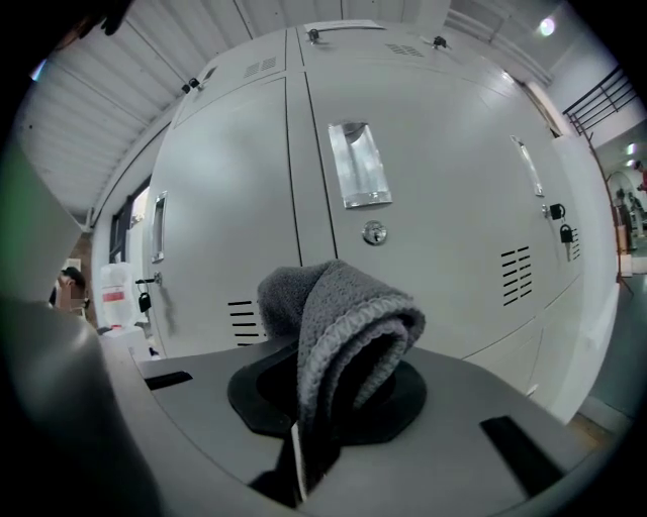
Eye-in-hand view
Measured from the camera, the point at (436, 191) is 11.5 cm away.
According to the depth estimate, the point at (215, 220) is 13.8 cm from the camera.
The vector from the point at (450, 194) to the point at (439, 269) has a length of 7.1 cm.
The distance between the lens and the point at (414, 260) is 11.5 cm.
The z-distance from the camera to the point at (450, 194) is 11.3 cm.
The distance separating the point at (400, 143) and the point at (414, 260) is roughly 11.3 cm.
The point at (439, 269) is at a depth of 11.2 cm.
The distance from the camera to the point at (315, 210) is 12.6 cm.
